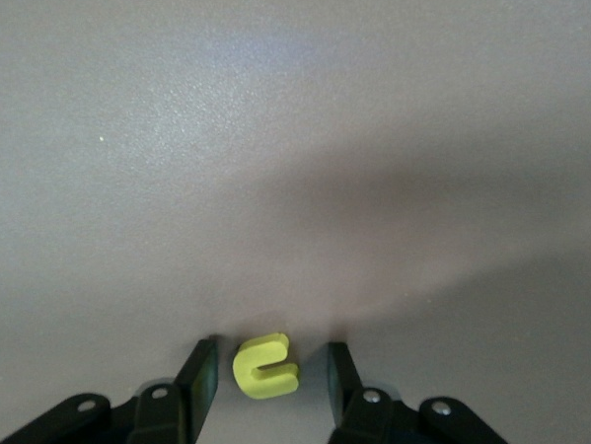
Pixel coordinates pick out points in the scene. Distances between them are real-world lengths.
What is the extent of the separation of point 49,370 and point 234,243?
4.18 inches

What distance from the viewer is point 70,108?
0.148 meters

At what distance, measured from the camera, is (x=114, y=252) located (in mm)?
157

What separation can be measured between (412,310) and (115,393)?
0.441 ft

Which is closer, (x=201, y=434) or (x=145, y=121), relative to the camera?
(x=145, y=121)

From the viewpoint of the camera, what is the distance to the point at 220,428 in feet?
0.548

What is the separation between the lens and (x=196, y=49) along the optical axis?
13.9cm

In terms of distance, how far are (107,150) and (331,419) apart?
5.65 inches

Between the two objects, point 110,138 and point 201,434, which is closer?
point 110,138

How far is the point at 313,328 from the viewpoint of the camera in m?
0.154

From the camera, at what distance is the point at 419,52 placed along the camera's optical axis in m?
0.131

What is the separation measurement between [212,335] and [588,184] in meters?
0.153

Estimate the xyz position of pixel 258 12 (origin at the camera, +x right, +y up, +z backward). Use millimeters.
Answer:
(-13, 74, -134)

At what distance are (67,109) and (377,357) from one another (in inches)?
6.17

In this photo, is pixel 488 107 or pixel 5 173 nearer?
pixel 488 107

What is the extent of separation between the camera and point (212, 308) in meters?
0.157

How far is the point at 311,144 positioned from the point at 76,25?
98 mm

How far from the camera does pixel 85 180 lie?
0.501ft

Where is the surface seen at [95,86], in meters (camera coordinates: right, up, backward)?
(-0.076, 0.052, -0.145)

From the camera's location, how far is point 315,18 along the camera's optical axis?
0.132 m

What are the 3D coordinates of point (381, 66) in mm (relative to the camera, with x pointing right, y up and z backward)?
(30, 54, -133)
